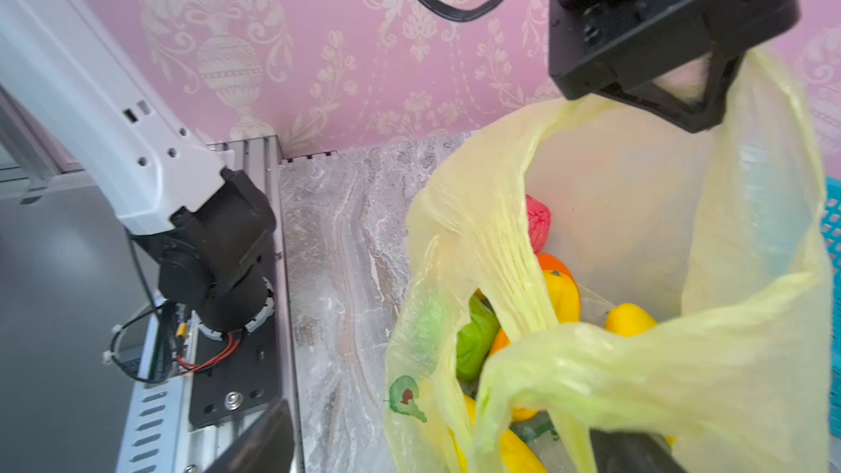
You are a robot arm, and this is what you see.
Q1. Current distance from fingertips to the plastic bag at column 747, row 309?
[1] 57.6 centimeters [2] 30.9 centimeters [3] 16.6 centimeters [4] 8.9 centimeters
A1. 4

